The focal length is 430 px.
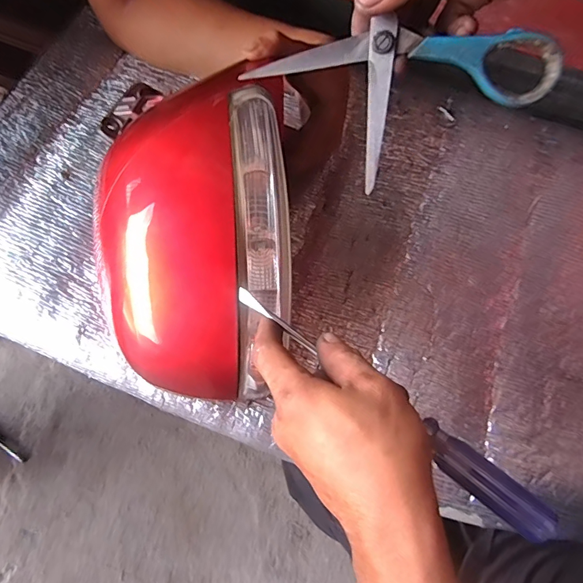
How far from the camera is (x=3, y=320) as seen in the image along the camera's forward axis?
0.38 meters

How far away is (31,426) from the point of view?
0.73 m

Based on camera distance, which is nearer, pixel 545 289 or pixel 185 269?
pixel 185 269

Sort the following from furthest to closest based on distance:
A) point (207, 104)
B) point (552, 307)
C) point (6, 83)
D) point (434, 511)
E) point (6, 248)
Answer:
point (6, 83), point (552, 307), point (6, 248), point (207, 104), point (434, 511)

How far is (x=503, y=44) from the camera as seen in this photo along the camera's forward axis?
294 mm

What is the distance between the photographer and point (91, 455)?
28.29 inches

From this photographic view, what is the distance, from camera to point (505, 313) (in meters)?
0.42

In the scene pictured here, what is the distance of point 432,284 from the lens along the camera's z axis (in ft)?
1.39

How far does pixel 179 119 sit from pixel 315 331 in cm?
21.3

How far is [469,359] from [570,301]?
0.12 m

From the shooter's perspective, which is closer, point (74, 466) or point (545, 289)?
point (545, 289)

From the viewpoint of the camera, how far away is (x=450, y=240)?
443mm

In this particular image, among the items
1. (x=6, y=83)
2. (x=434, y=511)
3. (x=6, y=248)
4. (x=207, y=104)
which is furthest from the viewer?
(x=6, y=83)

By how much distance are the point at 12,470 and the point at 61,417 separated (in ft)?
0.40

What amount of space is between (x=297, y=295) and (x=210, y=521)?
503mm

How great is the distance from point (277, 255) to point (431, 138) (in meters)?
0.27

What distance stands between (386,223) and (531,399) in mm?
202

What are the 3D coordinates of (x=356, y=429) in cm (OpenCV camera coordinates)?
(3.2, 7.2, 22.4)

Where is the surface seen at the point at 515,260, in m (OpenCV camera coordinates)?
(0.209, -0.027, 0.447)

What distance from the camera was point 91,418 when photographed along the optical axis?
2.425 ft

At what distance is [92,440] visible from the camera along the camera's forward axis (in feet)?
2.39

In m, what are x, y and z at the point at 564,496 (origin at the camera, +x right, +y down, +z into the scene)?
(0.206, 0.158, 0.348)

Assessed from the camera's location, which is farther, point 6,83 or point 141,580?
point 141,580
